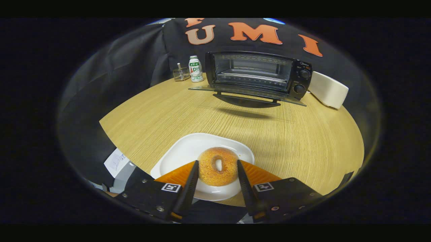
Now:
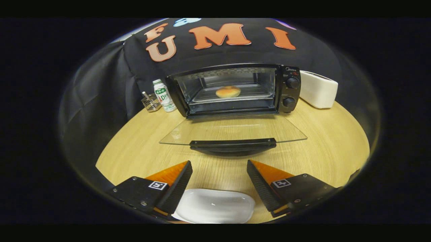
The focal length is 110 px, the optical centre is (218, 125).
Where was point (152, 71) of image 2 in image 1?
[186, 51]
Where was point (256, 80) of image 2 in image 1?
[278, 72]
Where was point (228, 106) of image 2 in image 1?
[249, 82]
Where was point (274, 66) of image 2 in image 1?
[291, 60]
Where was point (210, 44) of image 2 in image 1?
[245, 38]
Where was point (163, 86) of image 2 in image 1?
[197, 61]
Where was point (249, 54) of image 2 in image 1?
[278, 52]
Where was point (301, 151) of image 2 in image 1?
[301, 127]
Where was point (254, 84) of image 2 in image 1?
[274, 73]
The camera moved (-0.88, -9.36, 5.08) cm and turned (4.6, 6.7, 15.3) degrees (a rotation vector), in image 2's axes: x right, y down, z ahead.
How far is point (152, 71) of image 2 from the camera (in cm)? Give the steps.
Match in image 1: (186, 51)
Lens distortion: too large to triangulate
Depth by eye ≈ 65.4 cm
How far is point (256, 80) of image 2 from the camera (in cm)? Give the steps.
Match in image 1: (278, 72)
Lens distortion: too large to triangulate
Depth by eye ≈ 40.5 cm
